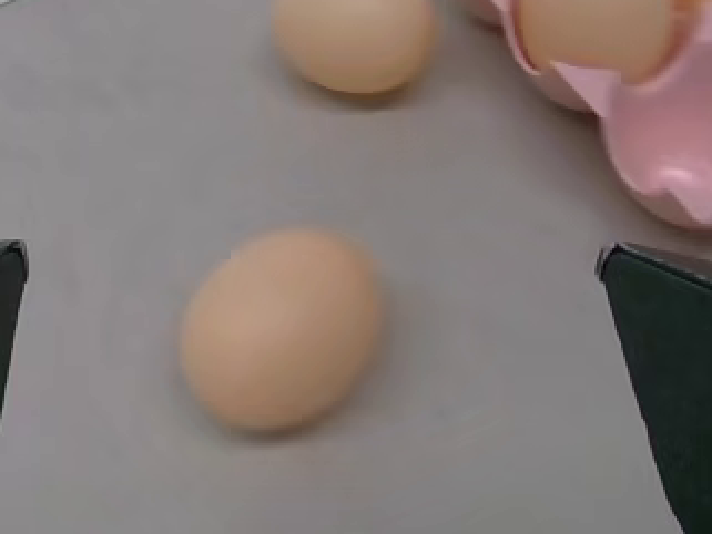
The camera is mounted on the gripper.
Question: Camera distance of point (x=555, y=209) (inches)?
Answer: About 9.1 inches

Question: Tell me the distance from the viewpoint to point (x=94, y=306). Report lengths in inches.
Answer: About 8.2 inches

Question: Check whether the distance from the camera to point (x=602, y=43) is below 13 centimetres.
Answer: No

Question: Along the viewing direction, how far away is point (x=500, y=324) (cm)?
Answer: About 20.8 centimetres

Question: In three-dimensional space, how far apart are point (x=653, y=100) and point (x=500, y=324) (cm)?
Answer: About 7.0 centimetres

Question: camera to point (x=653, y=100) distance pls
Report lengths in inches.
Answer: About 8.9 inches

